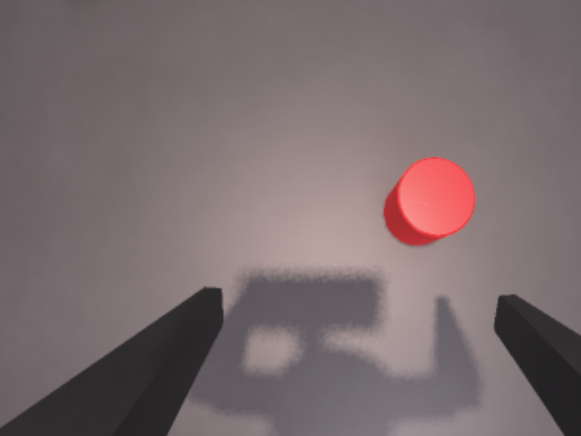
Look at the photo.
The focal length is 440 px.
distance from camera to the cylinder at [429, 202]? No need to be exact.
7 inches
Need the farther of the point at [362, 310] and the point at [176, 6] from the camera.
The point at [176, 6]
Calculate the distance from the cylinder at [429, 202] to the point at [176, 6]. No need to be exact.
8 inches
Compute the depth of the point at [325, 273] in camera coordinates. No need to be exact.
9 inches
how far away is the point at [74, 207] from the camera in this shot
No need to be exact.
10 inches
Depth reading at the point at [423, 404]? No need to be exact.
8 inches
